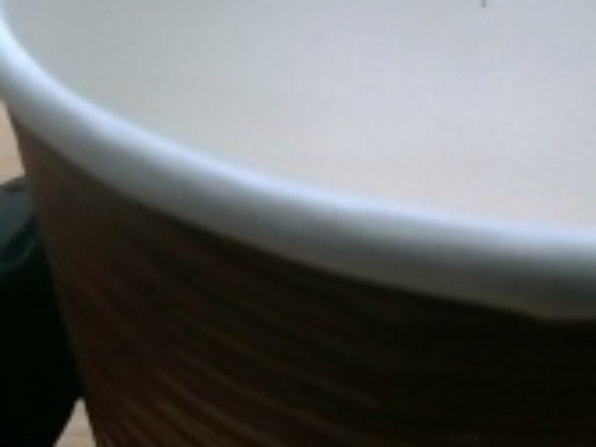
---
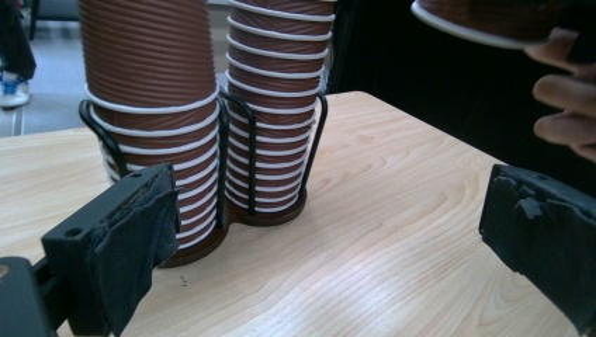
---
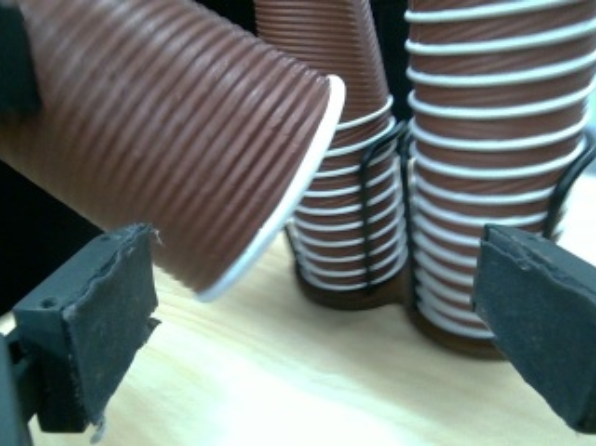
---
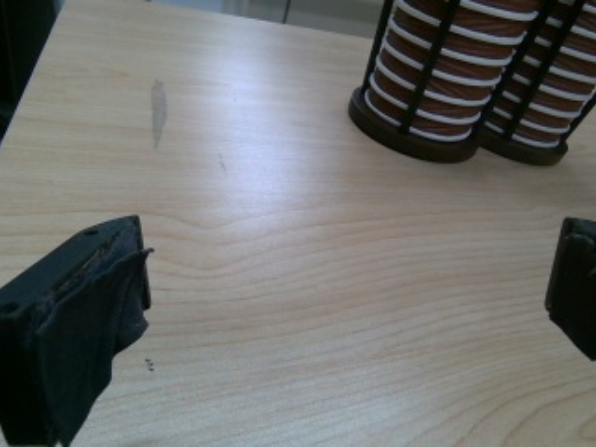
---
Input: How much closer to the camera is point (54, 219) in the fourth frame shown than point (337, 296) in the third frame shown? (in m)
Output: 0.150 metres
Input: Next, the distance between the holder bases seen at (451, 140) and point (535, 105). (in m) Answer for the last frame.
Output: 0.077 metres
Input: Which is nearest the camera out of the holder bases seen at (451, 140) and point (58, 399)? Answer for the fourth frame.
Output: Point (58, 399)
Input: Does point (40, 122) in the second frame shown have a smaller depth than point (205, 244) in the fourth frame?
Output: No
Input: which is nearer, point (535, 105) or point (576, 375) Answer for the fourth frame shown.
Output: Point (576, 375)
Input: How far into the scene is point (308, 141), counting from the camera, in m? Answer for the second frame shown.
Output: 0.310 metres
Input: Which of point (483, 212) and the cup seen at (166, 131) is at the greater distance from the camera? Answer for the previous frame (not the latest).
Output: Point (483, 212)
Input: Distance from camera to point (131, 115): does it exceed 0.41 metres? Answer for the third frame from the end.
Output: No
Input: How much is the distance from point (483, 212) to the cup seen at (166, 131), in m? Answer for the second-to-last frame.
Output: 0.177 metres
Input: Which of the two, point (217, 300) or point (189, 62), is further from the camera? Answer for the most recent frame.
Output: Point (189, 62)
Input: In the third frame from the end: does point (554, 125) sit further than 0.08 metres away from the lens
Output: Yes
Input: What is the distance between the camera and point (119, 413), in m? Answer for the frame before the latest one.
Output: 0.269 metres
